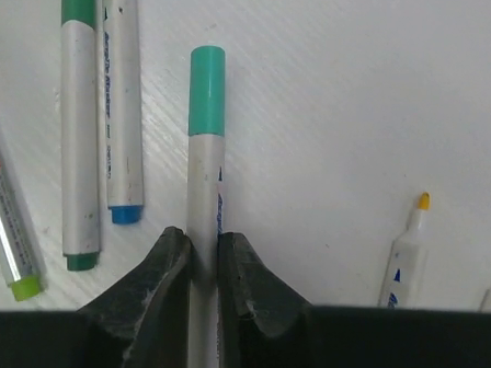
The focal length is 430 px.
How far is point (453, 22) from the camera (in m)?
0.174
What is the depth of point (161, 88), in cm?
16.9
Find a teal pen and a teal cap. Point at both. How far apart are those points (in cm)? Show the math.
Teal pen: pixel (204, 181), depth ≈ 14.3 cm
Teal cap: pixel (207, 91), depth ≈ 14.2 cm
Offset in the image plane ≈ 3.0 cm
Depth offset = 14.3 - 14.2 = 0.1 cm
Straight-line distance = √(offset in the image plane² + depth offset²) = √(3.0² + 0.1²) = 3.0 cm
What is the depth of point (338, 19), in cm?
17.2
